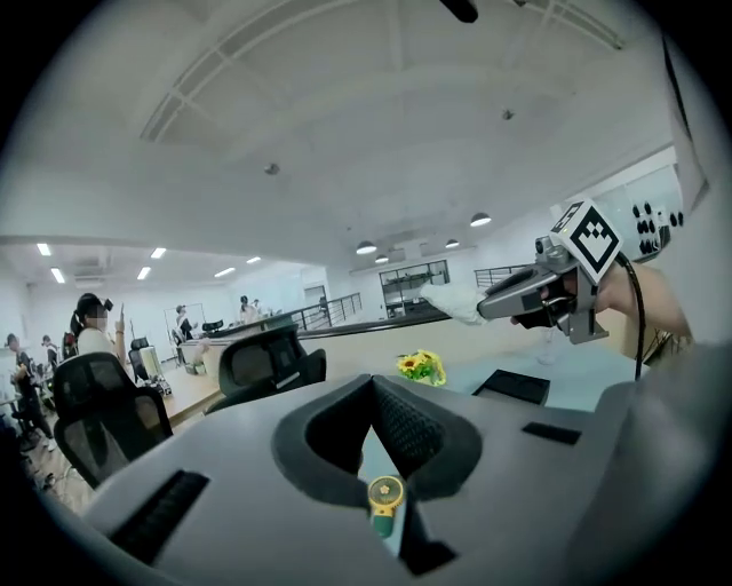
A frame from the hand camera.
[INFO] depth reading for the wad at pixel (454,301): 0.21m
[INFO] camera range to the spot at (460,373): 0.71m
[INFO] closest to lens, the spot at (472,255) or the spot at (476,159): the spot at (476,159)
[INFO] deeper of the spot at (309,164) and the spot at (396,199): the spot at (396,199)
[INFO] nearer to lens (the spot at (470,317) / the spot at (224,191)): the spot at (470,317)
